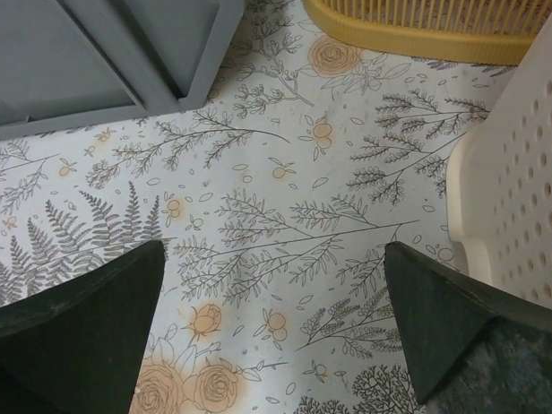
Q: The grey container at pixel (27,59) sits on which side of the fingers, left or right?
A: left
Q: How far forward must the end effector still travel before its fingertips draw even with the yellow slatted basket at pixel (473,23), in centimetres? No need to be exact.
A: roughly 16 cm
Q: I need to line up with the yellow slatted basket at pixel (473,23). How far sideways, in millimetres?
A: right: 125 mm
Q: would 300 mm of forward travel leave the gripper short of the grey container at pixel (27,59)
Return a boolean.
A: false
